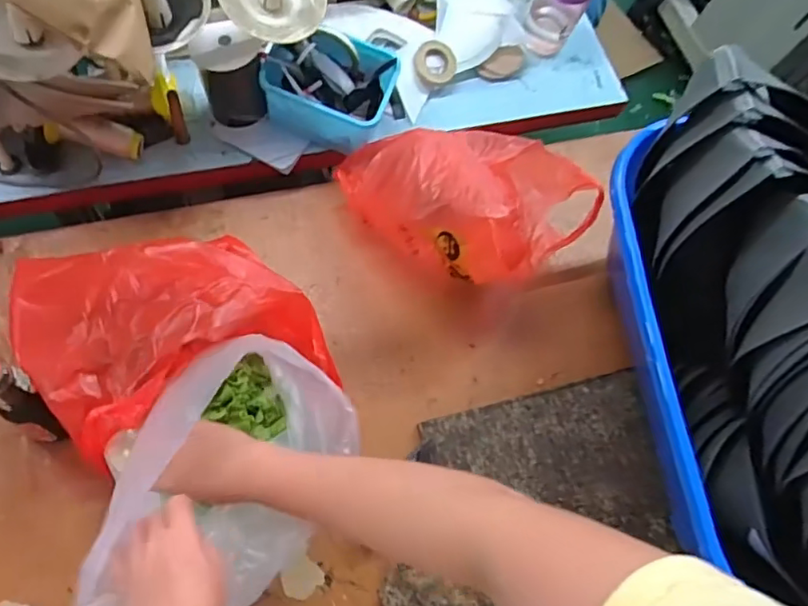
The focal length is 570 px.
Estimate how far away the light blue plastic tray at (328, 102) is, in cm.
78.2
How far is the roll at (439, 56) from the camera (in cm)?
86.1
